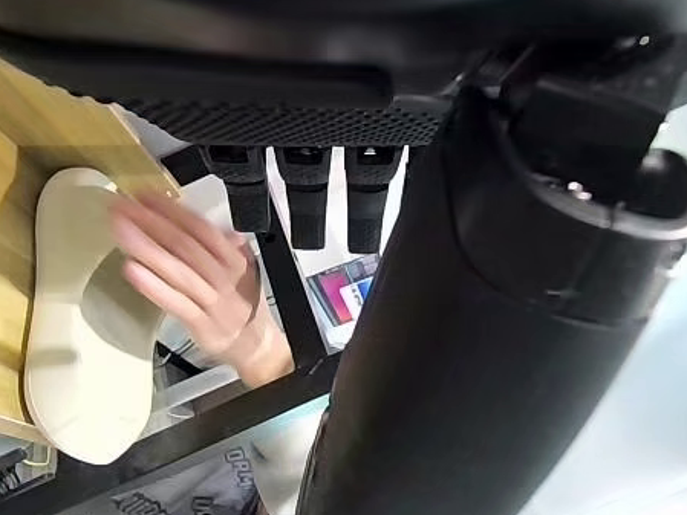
- Between point (x=250, y=109) and point (x=319, y=51), which is nearer the lens?
- point (x=319, y=51)
- what is the distance from camera to point (x=55, y=364) minus the distance to point (x=406, y=414)
I need it in mm.
- about 201 mm
- how far away is point (x=367, y=462) from the camera in this shot
I need it in mm.
- about 75 mm
- camera to point (x=375, y=321) distance pls
I need it in mm.
- about 68 mm
- What is the distance between the camera and point (x=375, y=298) (mm)?
- about 68 mm
- How long would a straight line from point (x=375, y=298) to point (x=375, y=321) be (mm)?
- about 3 mm
- What is the true 3D distance from point (x=319, y=51) to point (x=55, y=364) (mm)?
- about 284 mm
